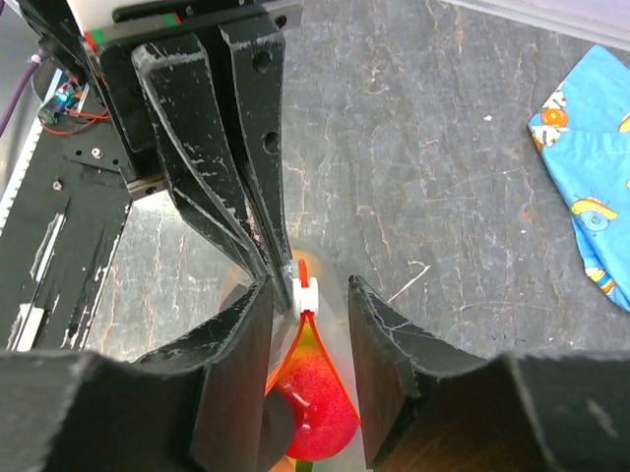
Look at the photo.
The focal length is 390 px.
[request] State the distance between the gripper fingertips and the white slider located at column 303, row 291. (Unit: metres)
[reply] 0.009 m
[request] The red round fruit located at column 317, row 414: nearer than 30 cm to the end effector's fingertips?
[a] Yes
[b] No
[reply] a
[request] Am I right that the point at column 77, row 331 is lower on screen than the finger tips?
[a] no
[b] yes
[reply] b
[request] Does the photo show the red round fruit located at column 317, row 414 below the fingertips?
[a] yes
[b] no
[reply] a
